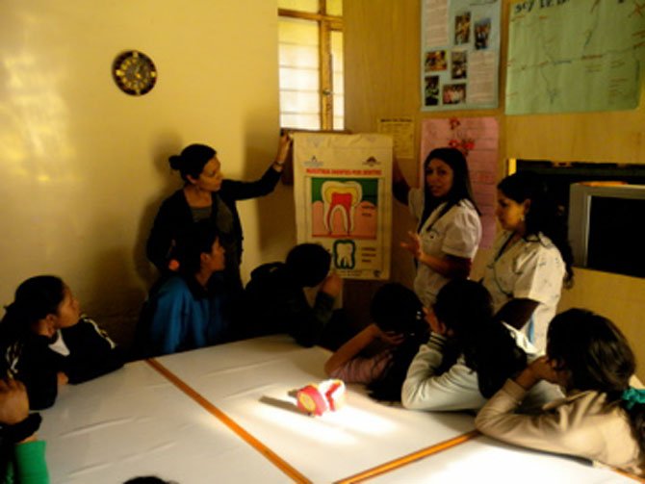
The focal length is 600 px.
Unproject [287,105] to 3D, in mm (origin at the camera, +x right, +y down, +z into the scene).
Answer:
(-309, -1200, 5309)

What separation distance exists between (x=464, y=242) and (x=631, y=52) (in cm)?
92

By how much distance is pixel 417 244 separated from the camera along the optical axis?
99.0 inches

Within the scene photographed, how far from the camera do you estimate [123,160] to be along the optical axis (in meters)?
3.23

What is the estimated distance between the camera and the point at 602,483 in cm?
134

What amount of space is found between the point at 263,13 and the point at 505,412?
9.35 feet

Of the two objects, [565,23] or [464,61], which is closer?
[565,23]

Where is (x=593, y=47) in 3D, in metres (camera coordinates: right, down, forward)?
(1.02, -0.73, 2.28)

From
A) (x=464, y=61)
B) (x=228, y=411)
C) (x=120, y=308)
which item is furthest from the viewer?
(x=120, y=308)

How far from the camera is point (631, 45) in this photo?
7.07 feet

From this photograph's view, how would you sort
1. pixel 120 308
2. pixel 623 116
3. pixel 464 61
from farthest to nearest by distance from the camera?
pixel 120 308 → pixel 464 61 → pixel 623 116

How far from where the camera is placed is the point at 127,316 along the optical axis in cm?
339

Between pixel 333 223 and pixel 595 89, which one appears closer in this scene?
pixel 595 89

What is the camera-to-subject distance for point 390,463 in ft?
4.74

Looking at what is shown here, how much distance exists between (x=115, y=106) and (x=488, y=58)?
1.89 m

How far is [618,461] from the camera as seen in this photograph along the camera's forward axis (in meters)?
1.38

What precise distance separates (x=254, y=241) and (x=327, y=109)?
216 centimetres

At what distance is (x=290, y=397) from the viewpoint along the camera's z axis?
185 centimetres

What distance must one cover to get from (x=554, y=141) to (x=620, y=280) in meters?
0.61

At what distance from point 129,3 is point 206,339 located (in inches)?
72.2

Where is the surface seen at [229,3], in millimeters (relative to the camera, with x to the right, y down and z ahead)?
(-533, -1369, 3467)

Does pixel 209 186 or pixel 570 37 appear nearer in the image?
pixel 570 37

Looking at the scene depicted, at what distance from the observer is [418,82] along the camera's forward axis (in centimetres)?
313
